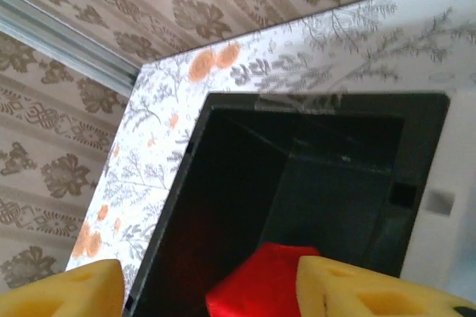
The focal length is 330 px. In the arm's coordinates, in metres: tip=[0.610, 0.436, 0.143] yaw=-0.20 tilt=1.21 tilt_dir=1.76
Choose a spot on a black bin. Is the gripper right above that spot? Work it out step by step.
Black bin: at (313, 100)
Spot straight below the gripper: (377, 312)
Error right in the picture ~ 0.028 m, ignoring height (the point only appears left of the landing spot because of the viewpoint)
Error up in the picture ~ 0.070 m
Picture right, in the arm's axes = (cos(yaw), sin(yaw)) = (cos(-0.20), sin(-0.20)) = (0.980, -0.199)
Picture up, in the arm's axes = (-sin(yaw), cos(yaw)) = (0.199, 0.980)
Move = error right * picture right + error up * picture up = 0.028 * (0.980, -0.199) + 0.070 * (0.199, 0.980) = (0.041, 0.063) m
Goal = tip + move = (0.610, 0.436) + (0.041, 0.063) = (0.651, 0.499) m
Length of the move = sqrt(0.041**2 + 0.063**2) = 0.075 m
Lined up (within 0.02 m)? 0.075 >= 0.02, so no
